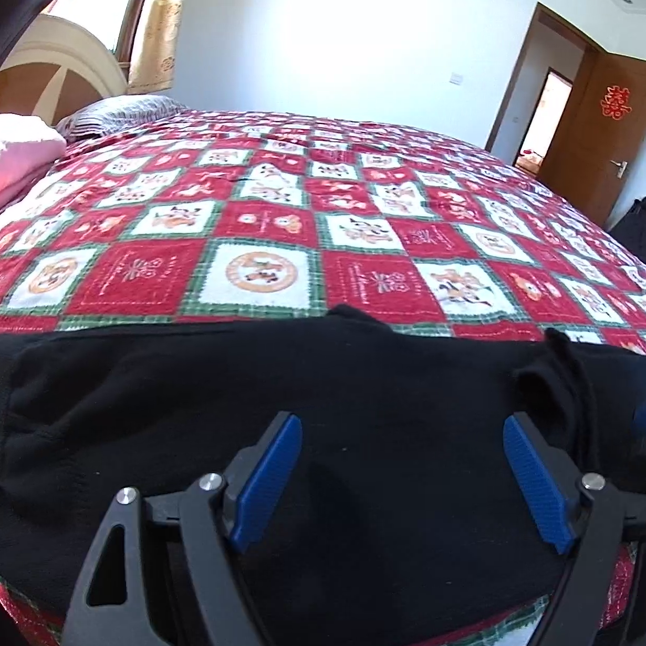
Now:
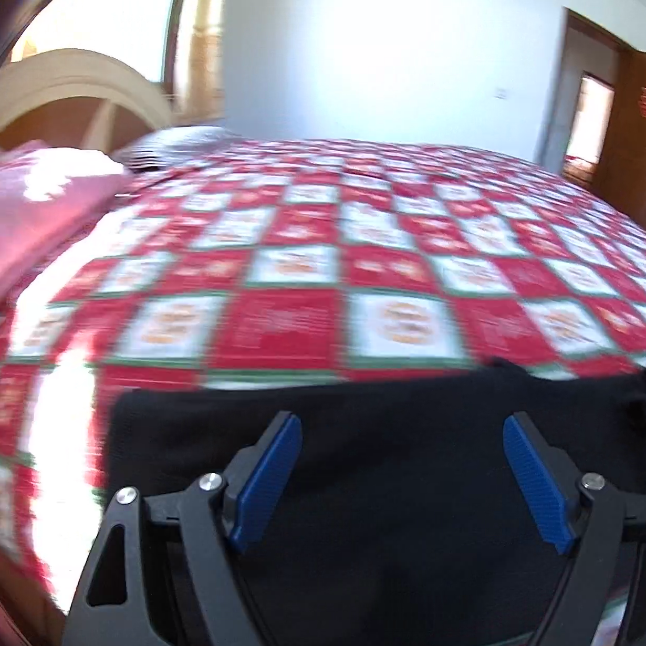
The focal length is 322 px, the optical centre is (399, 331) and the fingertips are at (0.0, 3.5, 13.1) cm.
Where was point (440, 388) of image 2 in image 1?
[257, 334]
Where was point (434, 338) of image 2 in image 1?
[285, 287]
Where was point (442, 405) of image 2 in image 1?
[255, 353]
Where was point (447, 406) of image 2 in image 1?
[261, 354]
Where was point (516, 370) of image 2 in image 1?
[370, 323]
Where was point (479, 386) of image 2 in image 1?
[306, 334]
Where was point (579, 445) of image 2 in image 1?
[441, 419]
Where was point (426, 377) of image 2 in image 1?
[251, 323]
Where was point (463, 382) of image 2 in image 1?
[287, 328]
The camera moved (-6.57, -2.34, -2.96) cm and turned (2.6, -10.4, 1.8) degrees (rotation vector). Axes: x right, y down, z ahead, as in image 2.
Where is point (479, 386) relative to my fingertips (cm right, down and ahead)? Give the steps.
In image 1: (306, 334)
Lens distortion: small
With the camera's turn undone = (306, 334) rotated by (-2.6, 10.4, -1.8) degrees = (367, 350)
Parallax in x = 367 − 479 = -112 px
Pixels from centre = 367 − 399 = -32 px
Depth = (focal length × move right − pixels from centre × move ahead) ÷ parallax = (322 × (-6.57) − (-32) × (-2.96)) ÷ (-112) = (-2115.54 − 94.72) ÷ (-112) = -2210.26 ÷ (-112) = 19.7 cm
Right of the camera ≈ 5.0 cm
Down from the camera ≈ 3.5 cm
From the fingertips = (right, down, depth) − fingertips = (5.0, 3.5, 19.7) − (0.0, 3.5, 13.1) = (5.0, 0.0, 6.6) cm
Between the fingers? no
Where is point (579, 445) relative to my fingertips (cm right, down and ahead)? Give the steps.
In image 1: (441, 419)
Lens distortion: too large to triangulate
Depth by eye ≈ 17.4 cm
Right of the camera ≈ 11.5 cm
Down from the camera ≈ 7.3 cm
From the fingertips = (right, down, depth) − fingertips = (11.5, 7.3, 17.4) − (0.0, 3.5, 13.1) = (11.5, 3.8, 4.3) cm
Between the fingers? no
